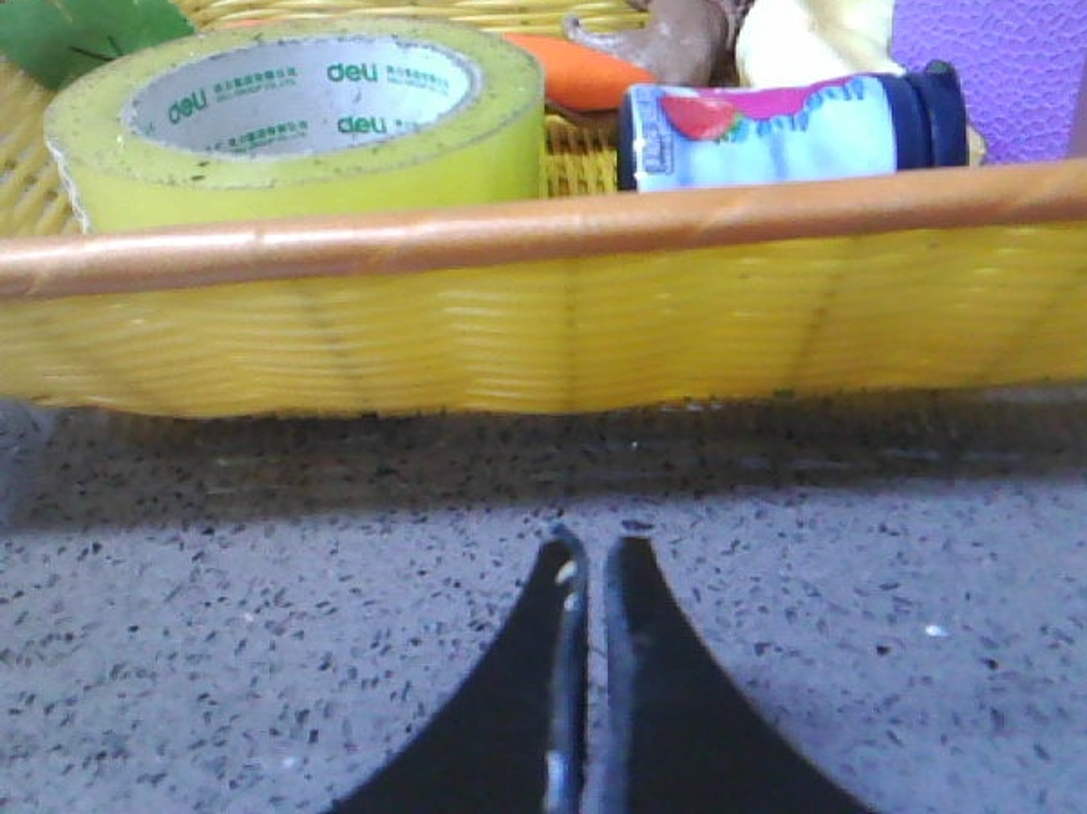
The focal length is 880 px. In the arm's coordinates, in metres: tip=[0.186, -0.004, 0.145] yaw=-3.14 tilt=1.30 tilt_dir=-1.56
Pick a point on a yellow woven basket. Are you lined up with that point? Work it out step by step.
Yellow woven basket: pixel (545, 333)
Where the gripper would land if lowered straight down: (604, 757)
Gap right in the picture: about -0.007 m
Gap up in the picture: about 0.053 m
Picture right, in the arm's axes = (cos(yaw), sin(yaw)) = (cos(-3.14), sin(-3.14)) = (-1.000, -0.002)
Picture up, in the arm's axes = (-sin(yaw), cos(yaw)) = (0.002, -1.000)
Move = gap right * picture right + gap up * picture up = -0.007 * (-1.000, -0.002) + 0.053 * (0.002, -1.000) = (0.007, -0.053) m
New position = tip + move = (0.186, -0.004) + (0.007, -0.053) = (0.193, -0.057) m
Length of the move = sqrt(0.007^2 + (-0.053)^2) = 0.053 m
Lined up (within 0.02 m)? 0.053 >= 0.02, so no
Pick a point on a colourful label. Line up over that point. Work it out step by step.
Colourful label: pixel (780, 125)
Where the gripper would land if lowered straight down: (604, 757)
Gap right in the picture: about 0.048 m
Gap up in the picture: about 0.123 m
Picture right, in the arm's axes = (cos(yaw), sin(yaw)) = (cos(-3.14), sin(-3.14)) = (-1.000, -0.002)
Picture up, in the arm's axes = (-sin(yaw), cos(yaw)) = (0.002, -1.000)
Move = gap right * picture right + gap up * picture up = 0.048 * (-1.000, -0.002) + 0.123 * (0.002, -1.000) = (-0.048, -0.123) m
New position = tip + move = (0.186, -0.004) + (-0.048, -0.123) = (0.138, -0.127) m
Length of the move = sqrt((-0.048)^2 + (-0.123)^2) = 0.132 m
Lined up already (within 0.02 m)? 0.132 >= 0.02, so no
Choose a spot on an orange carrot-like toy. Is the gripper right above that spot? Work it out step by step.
Orange carrot-like toy: pixel (579, 69)
Where the gripper would land if lowered straight down: (604, 757)
Gap right in the picture: about 0.002 m
Gap up in the picture: about 0.213 m
Picture right, in the arm's axes = (cos(yaw), sin(yaw)) = (cos(-3.14), sin(-3.14)) = (-1.000, -0.002)
Picture up, in the arm's axes = (-sin(yaw), cos(yaw)) = (0.002, -1.000)
Move = gap right * picture right + gap up * picture up = 0.002 * (-1.000, -0.002) + 0.213 * (0.002, -1.000) = (-0.002, -0.213) m
New position = tip + move = (0.186, -0.004) + (-0.002, -0.213) = (0.184, -0.217) m
Length of the move = sqrt((-0.002)^2 + (-0.213)^2) = 0.213 m
Lined up (within 0.02 m)? 0.213 >= 0.02, so no
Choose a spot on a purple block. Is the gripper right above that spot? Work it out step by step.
Purple block: pixel (1022, 38)
Where the gripper would land if lowered straight down: (604, 757)
Gap right in the picture: about 0.126 m
Gap up in the picture: about 0.176 m
Picture right, in the arm's axes = (cos(yaw), sin(yaw)) = (cos(-3.14), sin(-3.14)) = (-1.000, -0.002)
Picture up, in the arm's axes = (-sin(yaw), cos(yaw)) = (0.002, -1.000)
Move = gap right * picture right + gap up * picture up = 0.126 * (-1.000, -0.002) + 0.176 * (0.002, -1.000) = (-0.126, -0.176) m
New position = tip + move = (0.186, -0.004) + (-0.126, -0.176) = (0.060, -0.180) m
Length of the move = sqrt((-0.126)^2 + (-0.176)^2) = 0.216 m
Lined up (within 0.02 m)? 0.216 >= 0.02, so no
